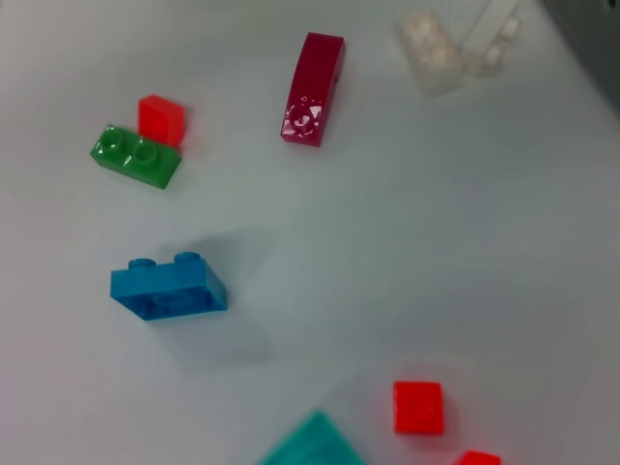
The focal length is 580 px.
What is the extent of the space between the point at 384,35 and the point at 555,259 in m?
0.12

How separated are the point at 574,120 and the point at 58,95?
21.9 cm

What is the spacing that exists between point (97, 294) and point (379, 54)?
15.2 centimetres

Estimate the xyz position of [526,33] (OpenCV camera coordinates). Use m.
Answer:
(0.089, -0.086, 0.250)

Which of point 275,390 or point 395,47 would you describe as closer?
point 275,390

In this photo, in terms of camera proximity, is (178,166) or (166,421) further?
(178,166)

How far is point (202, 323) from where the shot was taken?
219 millimetres

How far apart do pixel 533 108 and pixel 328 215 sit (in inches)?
3.67

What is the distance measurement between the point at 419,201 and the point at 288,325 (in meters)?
0.07

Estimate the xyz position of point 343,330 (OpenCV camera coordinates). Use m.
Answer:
(0.010, 0.034, 0.212)

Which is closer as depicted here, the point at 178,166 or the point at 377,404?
the point at 377,404

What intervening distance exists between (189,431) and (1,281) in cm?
9.8

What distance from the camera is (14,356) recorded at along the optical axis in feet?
0.72

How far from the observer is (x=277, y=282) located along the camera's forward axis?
0.727ft

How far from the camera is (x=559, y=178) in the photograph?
8.89 inches

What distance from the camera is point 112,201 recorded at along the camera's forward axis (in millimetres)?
241

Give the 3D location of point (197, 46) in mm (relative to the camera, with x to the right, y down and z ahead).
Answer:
(-54, -85, 266)

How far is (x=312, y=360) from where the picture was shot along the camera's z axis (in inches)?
8.24

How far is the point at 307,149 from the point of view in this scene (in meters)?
0.24

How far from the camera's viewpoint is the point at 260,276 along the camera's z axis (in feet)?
0.73

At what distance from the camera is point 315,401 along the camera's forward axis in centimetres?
20.4
